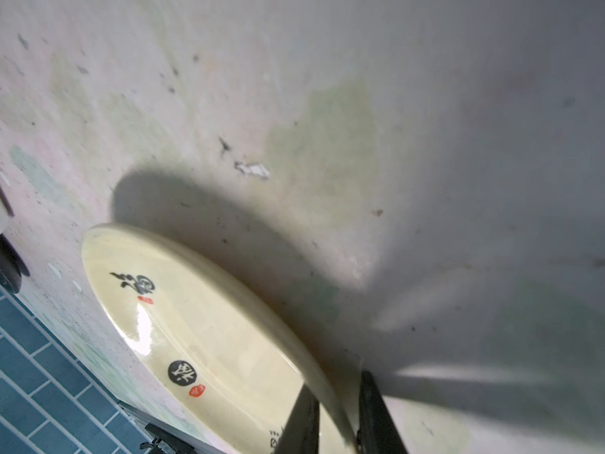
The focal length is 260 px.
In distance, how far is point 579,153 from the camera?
0.034 m

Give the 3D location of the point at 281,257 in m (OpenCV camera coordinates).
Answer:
(-0.006, 0.009, 0.082)

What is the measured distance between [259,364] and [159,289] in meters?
0.060

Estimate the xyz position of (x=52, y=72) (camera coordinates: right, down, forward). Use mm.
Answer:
(-84, -49, 103)

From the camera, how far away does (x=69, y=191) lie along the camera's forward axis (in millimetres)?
152

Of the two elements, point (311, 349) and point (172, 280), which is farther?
point (172, 280)

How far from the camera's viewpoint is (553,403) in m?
0.052

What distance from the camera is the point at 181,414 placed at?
317 millimetres

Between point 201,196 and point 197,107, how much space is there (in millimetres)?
27

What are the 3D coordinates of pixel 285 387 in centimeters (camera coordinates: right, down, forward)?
(-0.7, 7.1, 12.2)

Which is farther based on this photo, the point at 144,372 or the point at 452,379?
the point at 144,372

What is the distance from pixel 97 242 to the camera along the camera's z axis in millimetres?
119

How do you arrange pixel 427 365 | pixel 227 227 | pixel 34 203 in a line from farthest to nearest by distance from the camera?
pixel 34 203
pixel 227 227
pixel 427 365

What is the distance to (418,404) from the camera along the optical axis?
80 millimetres

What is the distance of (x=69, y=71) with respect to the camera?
0.097 meters

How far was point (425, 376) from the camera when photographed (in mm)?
72

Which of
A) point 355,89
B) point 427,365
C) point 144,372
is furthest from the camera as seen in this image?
point 144,372

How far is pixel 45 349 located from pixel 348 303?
0.829 m

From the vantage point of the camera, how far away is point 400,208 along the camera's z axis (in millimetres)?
53

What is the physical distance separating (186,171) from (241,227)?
0.078ft

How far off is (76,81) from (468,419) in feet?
0.524

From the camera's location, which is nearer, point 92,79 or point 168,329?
point 92,79

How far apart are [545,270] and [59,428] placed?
893 mm
